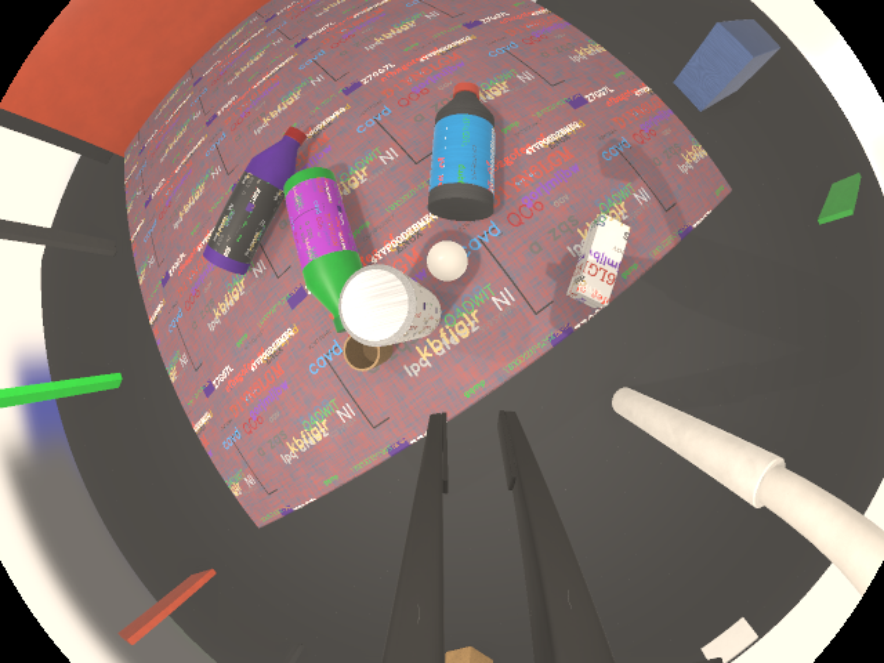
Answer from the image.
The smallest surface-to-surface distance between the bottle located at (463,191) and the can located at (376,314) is 7.5 cm.
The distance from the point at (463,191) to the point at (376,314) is 14.1 cm.
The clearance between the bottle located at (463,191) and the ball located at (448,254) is 2.9 cm.
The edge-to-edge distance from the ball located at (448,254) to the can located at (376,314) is 1.4 cm.
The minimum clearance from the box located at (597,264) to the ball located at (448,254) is 10.6 cm.
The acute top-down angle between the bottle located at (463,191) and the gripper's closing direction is 86°.
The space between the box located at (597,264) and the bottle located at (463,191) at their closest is 10.0 cm.
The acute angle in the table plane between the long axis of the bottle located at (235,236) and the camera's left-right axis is 60°.
